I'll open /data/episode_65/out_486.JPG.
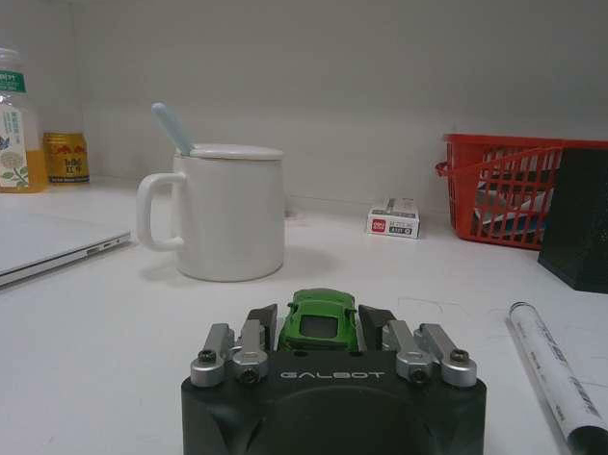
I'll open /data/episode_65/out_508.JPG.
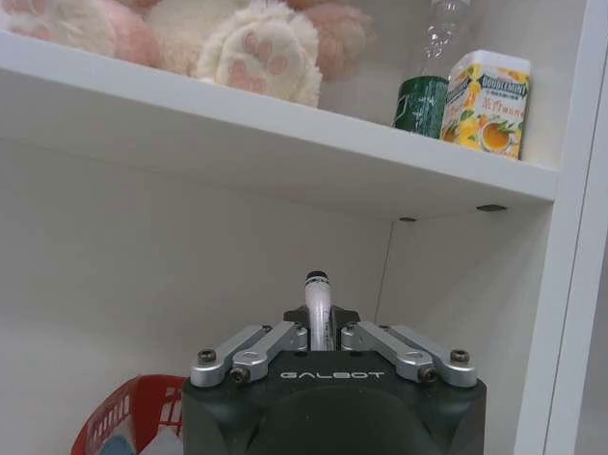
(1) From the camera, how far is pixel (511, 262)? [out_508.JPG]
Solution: 0.238 metres
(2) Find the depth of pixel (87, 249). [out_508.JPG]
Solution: 0.393 metres
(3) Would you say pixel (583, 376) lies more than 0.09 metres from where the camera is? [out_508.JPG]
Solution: yep
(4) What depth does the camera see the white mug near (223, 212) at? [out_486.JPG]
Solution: 0.262 metres
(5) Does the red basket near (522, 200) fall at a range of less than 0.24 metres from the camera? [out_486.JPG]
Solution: nope
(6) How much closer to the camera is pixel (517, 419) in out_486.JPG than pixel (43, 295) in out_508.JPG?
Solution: 0.231 metres
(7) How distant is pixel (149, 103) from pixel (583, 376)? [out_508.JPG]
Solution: 0.278 metres
